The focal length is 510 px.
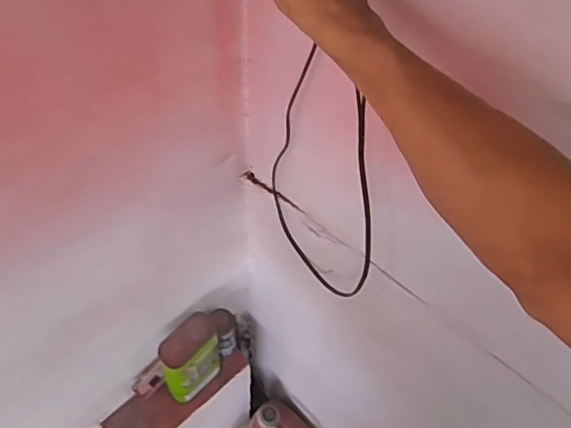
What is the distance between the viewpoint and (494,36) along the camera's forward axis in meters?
0.427

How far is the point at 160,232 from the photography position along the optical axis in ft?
2.447

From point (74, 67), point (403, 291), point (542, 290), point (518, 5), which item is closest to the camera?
point (542, 290)

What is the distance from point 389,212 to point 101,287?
0.444 metres

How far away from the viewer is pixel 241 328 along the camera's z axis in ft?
4.058

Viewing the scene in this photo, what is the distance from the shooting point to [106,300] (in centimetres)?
81.8

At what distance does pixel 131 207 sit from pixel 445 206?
1.439 feet

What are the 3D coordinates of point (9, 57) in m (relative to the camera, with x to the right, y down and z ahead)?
(-0.272, -0.154, 0.455)

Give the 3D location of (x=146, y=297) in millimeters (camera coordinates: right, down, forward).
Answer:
(-251, 148, 901)

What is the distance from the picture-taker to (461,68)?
464mm

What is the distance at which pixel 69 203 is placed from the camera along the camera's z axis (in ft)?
2.025

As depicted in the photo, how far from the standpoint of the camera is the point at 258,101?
700mm

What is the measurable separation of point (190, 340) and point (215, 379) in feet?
0.571

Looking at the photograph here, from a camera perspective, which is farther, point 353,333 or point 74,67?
point 353,333

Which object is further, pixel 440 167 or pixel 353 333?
pixel 353 333

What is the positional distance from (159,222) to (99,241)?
0.290ft

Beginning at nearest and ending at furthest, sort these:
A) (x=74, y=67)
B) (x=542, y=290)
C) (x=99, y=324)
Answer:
(x=542, y=290), (x=74, y=67), (x=99, y=324)

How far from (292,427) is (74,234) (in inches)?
32.05

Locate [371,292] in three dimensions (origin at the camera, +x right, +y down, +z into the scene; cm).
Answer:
(11.8, 10.9, 77.3)

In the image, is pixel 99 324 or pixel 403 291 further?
pixel 99 324

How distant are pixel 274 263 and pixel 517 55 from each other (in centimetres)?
58.4

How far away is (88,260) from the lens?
0.704 m

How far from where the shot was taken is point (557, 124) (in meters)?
0.446
